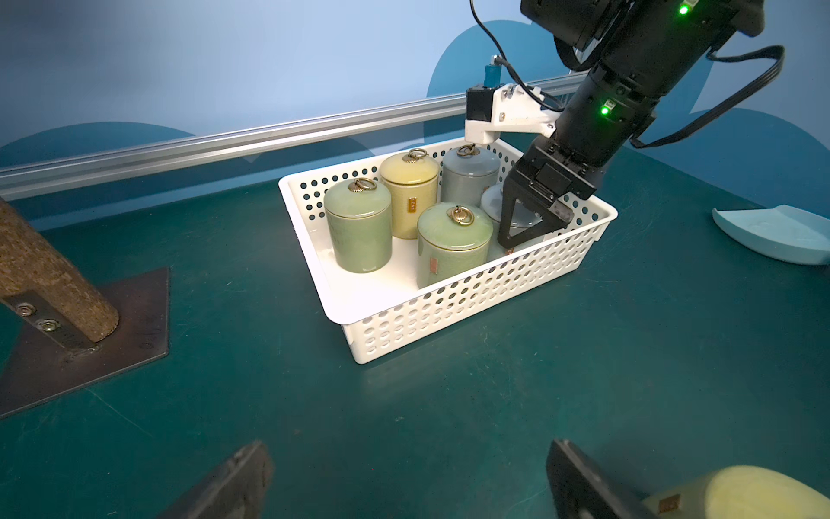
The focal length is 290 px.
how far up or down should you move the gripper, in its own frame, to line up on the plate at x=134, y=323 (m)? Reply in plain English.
You'd move 0.091 m down.
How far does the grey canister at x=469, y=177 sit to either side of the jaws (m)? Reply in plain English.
Probably 0.079 m right.
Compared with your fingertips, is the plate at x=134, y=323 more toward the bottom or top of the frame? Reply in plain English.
The plate at x=134, y=323 is nearer the top of the frame than the fingertips.
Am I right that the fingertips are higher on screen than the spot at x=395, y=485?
Yes.
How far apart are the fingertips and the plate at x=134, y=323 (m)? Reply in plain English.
Around 0.371 m to the plate at x=134, y=323.
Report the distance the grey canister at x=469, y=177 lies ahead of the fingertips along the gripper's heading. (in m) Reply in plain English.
Around 0.334 m to go.
